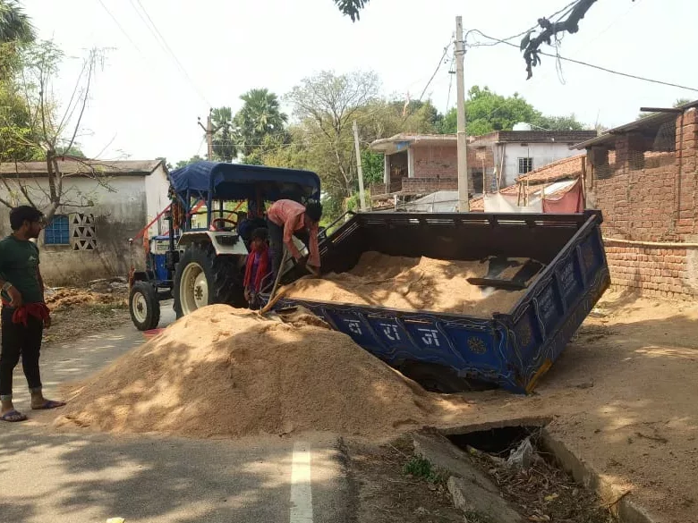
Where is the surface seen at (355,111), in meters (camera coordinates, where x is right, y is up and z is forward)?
(0.47, 10.19, 44.95)

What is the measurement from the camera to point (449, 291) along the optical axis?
7092mm

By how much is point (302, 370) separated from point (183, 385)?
3.18ft

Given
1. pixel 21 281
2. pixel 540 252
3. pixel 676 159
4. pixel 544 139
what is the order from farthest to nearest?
pixel 544 139 → pixel 676 159 → pixel 540 252 → pixel 21 281

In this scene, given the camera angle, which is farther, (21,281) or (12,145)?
(12,145)

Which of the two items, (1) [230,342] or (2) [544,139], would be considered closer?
(1) [230,342]

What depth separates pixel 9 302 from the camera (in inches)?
218

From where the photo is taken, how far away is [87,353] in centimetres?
903

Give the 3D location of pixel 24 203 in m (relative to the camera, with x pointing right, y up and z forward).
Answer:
(-8.57, 1.54, 17.83)

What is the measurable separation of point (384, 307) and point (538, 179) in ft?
40.2

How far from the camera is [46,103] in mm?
14908

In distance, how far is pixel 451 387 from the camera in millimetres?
5902

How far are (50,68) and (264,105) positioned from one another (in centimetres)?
3766

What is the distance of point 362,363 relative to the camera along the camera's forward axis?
562cm

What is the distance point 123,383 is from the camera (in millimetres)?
5733

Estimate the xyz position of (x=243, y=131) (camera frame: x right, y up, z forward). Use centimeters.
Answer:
(-814, 1007, 5174)

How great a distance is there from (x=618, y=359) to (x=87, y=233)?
15.6 metres

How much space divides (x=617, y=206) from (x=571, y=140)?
1040 inches

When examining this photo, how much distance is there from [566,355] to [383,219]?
2909 mm

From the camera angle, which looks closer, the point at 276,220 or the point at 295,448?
the point at 295,448

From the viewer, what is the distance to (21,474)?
416 centimetres

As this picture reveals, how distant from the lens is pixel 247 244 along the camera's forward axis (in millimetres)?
9021

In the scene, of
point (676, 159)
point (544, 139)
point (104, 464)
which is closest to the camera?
point (104, 464)
